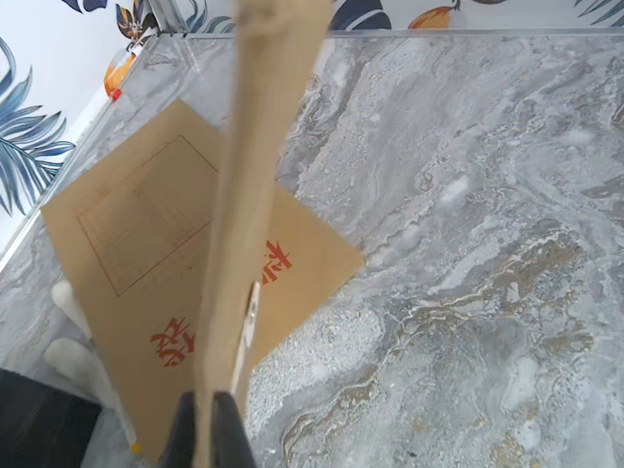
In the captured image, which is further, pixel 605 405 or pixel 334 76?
pixel 334 76

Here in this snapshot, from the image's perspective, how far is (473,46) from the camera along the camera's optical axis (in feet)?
1.623

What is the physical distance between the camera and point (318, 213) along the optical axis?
0.418m

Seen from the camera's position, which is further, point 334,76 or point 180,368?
point 334,76

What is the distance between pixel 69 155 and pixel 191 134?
0.651 feet

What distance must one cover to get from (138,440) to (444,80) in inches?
17.54

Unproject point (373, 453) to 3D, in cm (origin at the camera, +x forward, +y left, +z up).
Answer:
(32.1, -3.7, -13.9)

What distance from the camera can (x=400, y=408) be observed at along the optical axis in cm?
33.3

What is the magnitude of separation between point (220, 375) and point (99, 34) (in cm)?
63.2

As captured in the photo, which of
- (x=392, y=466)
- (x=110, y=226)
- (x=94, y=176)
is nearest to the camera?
(x=392, y=466)

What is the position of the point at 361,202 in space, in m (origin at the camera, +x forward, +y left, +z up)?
(0.418, -0.043, 0.031)

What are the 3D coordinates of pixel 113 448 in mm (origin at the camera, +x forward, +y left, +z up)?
(332, 165, -167)

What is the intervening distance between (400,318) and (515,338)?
0.245 feet

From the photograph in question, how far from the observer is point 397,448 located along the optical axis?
0.322 metres

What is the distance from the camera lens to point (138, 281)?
0.392m

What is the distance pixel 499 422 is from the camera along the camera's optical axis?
1.067 ft

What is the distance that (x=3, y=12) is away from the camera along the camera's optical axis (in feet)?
1.330

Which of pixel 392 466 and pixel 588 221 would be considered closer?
pixel 392 466

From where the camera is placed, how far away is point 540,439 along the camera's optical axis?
319mm

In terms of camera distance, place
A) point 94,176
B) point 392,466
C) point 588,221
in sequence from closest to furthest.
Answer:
point 392,466 < point 588,221 < point 94,176

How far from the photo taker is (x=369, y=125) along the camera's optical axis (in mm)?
464

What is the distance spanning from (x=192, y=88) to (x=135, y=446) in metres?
0.410

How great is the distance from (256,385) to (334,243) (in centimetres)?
13.5
